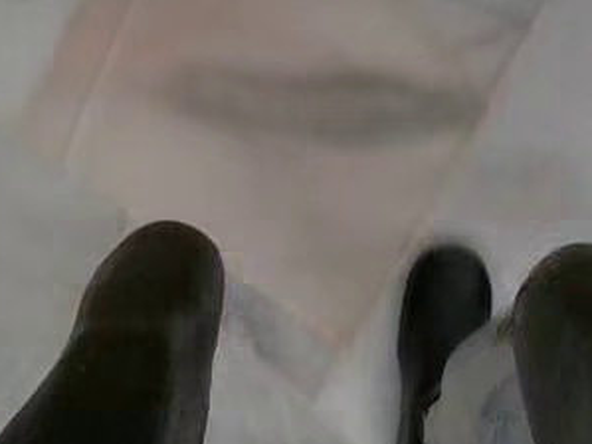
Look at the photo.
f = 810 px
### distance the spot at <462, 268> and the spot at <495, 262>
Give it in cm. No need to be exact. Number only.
3

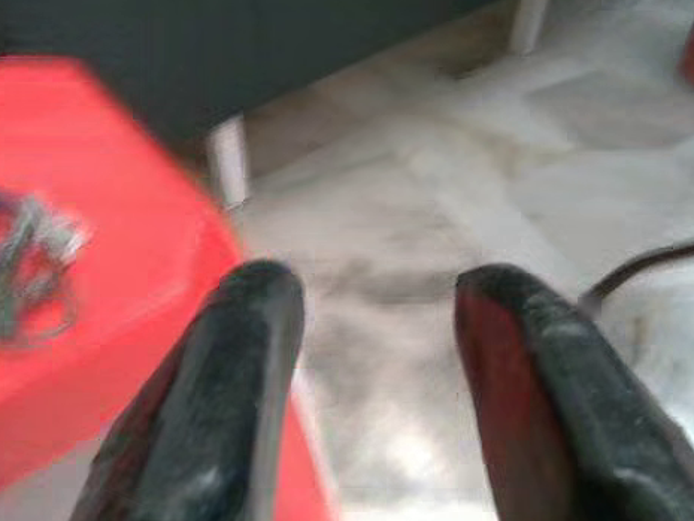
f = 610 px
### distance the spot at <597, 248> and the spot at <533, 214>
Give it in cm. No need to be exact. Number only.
11

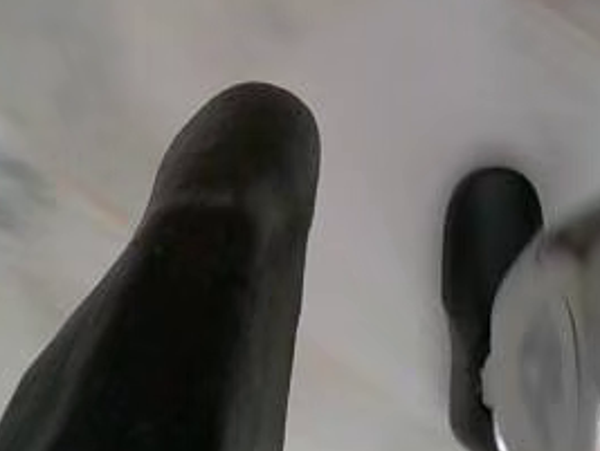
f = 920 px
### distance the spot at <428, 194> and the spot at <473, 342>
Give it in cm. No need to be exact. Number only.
11

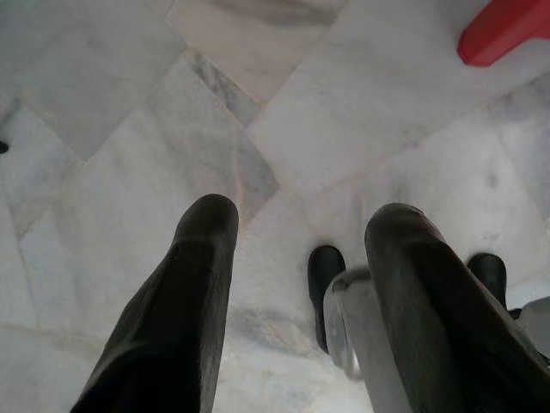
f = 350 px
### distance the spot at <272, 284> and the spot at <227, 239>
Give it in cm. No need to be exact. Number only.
59

